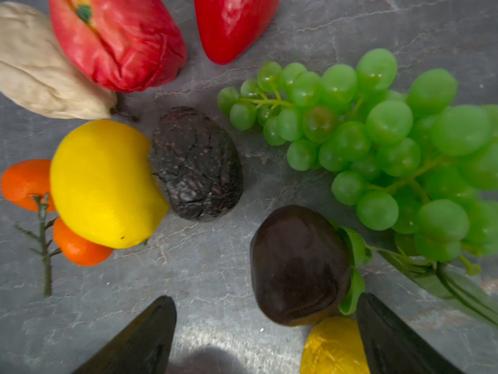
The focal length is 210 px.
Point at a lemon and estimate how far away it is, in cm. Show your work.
Position in the image: (111, 204)
Endpoints: (86, 123), (123, 247)
Apparent size = √((123 - 86)² + (247 - 123)²) = 129 px
Actual size ≈ 7.7 cm
Distance = focal length · actual size / apparent size = 210 · 7.7 / 129 = 12.5 cm
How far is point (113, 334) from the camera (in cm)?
17.7
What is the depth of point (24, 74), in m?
0.144
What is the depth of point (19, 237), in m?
0.203
